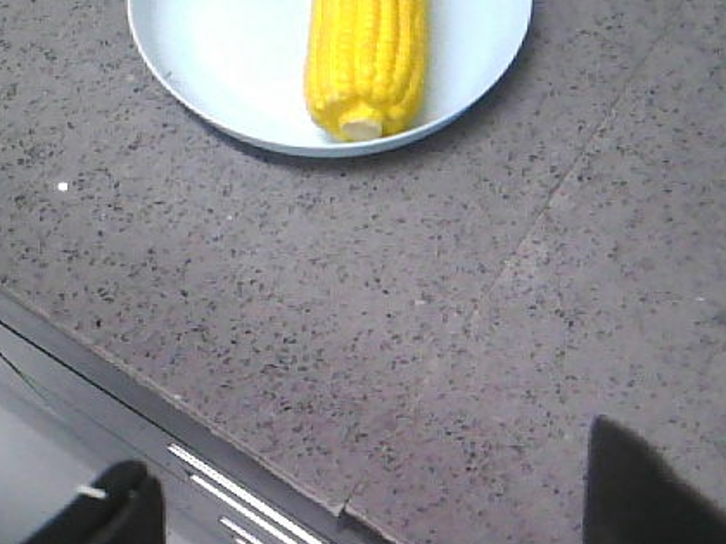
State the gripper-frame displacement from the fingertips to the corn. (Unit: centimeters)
0.4 to the left / 3.7 up / 25.4 forward
